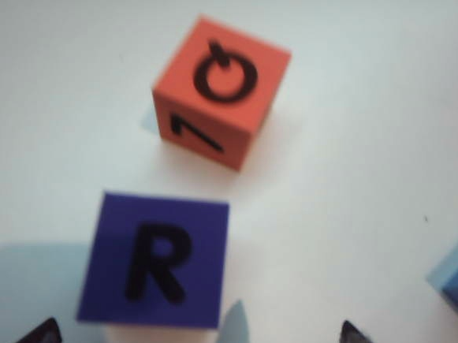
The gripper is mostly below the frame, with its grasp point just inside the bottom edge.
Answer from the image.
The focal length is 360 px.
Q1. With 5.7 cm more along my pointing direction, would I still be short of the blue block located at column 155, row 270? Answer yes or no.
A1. no

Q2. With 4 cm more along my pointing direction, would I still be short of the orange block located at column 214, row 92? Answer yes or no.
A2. yes

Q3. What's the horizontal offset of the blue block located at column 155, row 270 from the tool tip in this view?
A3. left 20 mm

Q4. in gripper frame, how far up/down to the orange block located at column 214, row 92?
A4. up 39 mm

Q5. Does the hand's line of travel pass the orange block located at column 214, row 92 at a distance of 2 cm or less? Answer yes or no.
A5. no

